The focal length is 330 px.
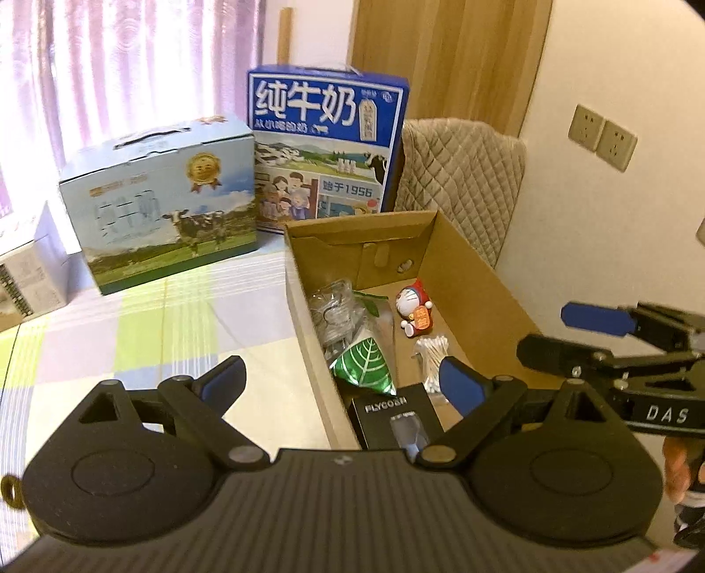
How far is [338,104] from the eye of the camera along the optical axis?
1.330 ft

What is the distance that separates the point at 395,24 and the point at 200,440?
0.621 m

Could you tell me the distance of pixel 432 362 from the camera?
1.273 ft

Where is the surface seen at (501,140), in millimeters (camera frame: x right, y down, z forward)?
(372, -329, 657)

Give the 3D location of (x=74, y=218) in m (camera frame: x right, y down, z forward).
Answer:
(-0.354, -0.082, 0.322)

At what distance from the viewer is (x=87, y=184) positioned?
0.308m

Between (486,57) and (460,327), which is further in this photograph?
(486,57)

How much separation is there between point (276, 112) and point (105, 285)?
367 mm

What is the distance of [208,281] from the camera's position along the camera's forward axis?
0.473 meters

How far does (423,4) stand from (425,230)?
1.394ft

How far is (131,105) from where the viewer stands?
37.90 inches

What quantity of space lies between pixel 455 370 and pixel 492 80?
0.728m

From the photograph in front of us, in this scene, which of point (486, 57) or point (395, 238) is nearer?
point (395, 238)

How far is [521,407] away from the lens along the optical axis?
0.271ft

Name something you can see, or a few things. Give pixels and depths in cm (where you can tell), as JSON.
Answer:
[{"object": "clear plastic bag", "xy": [337, 309]}, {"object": "green leaf-print pouch", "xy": [364, 364], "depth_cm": 33.1}, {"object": "quilted cover", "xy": [463, 176], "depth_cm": 66.6}, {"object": "black FLYCO box", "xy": [392, 417], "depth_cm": 30.4}, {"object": "checked cloth", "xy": [132, 326], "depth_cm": 39.2}, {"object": "open cardboard box", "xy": [480, 282], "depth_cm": 37.5}]

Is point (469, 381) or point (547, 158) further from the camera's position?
point (547, 158)

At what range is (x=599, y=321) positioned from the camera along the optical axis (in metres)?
0.167

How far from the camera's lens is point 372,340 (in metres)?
0.353
